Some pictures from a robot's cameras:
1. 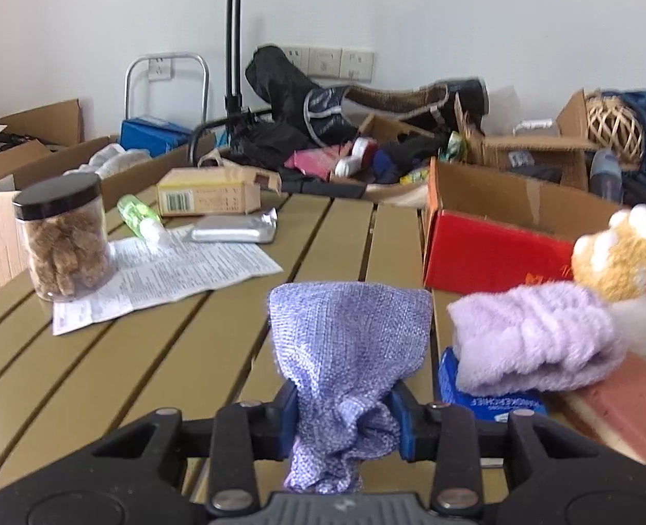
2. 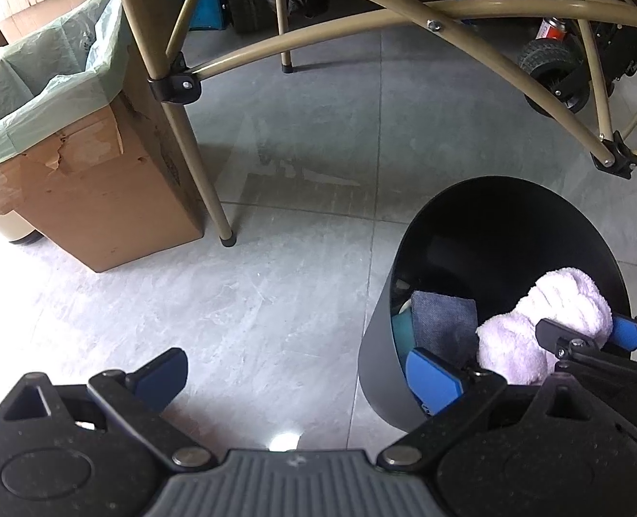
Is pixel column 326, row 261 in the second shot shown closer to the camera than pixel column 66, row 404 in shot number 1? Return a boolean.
false
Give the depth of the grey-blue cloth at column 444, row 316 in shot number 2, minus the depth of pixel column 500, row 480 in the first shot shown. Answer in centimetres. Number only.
27.2
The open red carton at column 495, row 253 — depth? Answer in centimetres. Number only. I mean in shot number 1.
29.7
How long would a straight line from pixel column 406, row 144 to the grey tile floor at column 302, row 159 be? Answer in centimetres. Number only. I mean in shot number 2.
19.4
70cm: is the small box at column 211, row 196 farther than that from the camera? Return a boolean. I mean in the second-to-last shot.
false
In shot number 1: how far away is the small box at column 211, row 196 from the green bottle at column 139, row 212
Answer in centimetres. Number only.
9.0
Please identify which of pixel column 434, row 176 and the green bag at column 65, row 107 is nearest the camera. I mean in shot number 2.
green bag at column 65, row 107
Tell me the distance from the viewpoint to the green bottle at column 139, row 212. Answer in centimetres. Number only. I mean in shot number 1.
39.4
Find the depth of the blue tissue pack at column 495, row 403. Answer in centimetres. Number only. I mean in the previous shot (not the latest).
17.5
